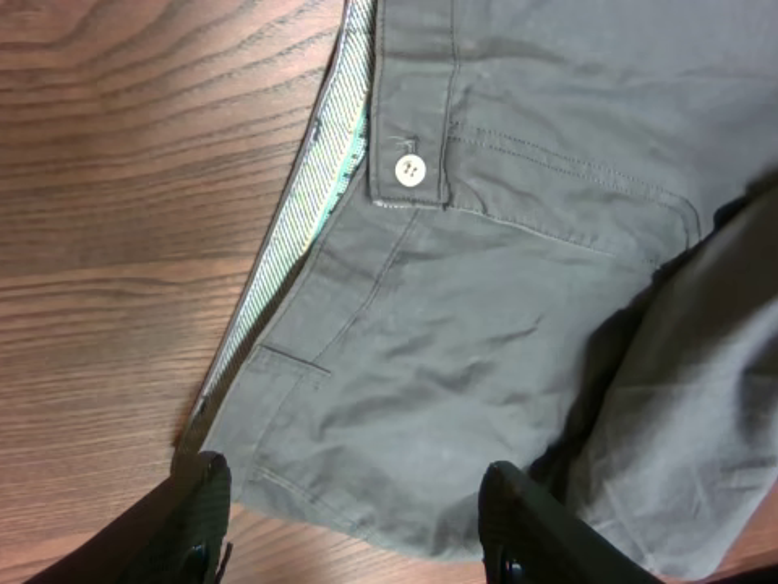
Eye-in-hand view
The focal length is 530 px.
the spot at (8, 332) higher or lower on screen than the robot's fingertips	higher
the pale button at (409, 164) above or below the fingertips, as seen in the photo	above
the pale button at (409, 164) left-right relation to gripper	right
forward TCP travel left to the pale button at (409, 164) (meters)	0.197
